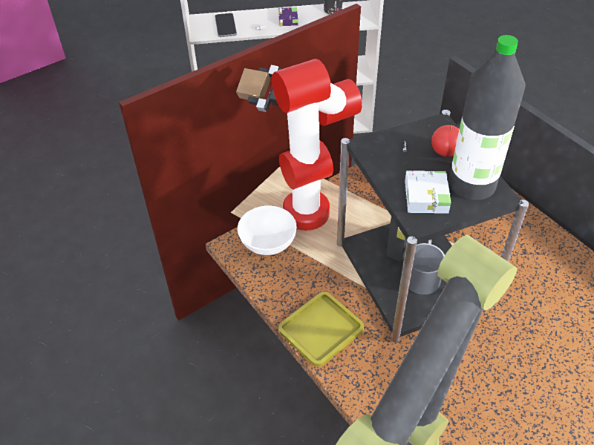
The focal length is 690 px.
Measure how far the surface at <433, 21> and the bottle at <487, 122> are from each other. Give it in m. 2.58
Let me know the depth of the surface at <500, 188>. Give it in m. 1.28
Is it the case that the bottle at <487, 122> is closer to the camera than the box at <253, 84>? yes
What's farther from the viewpoint: the surface at <77, 103> or the bowl at <266, 230>? surface at <77, 103>
